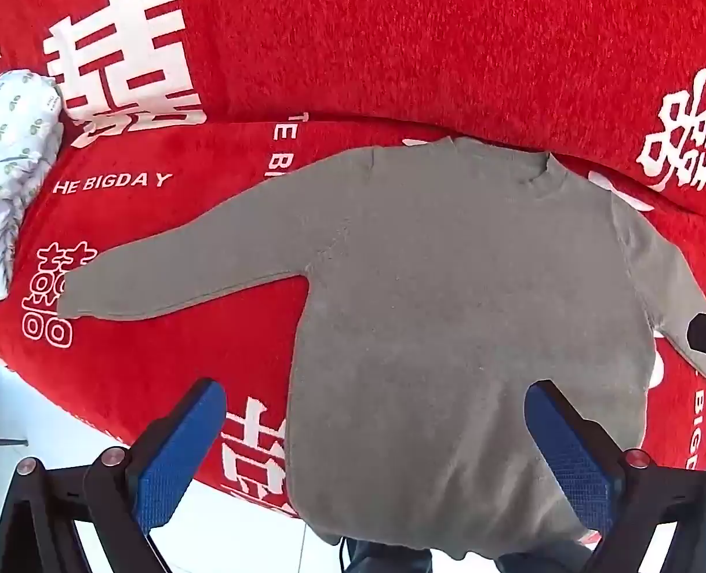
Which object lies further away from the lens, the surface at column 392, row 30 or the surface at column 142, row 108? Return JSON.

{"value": "surface at column 142, row 108"}

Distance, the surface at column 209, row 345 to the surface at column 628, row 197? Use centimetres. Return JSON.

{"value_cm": 58.5}

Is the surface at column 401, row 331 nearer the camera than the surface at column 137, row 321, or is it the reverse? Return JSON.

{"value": "surface at column 401, row 331"}

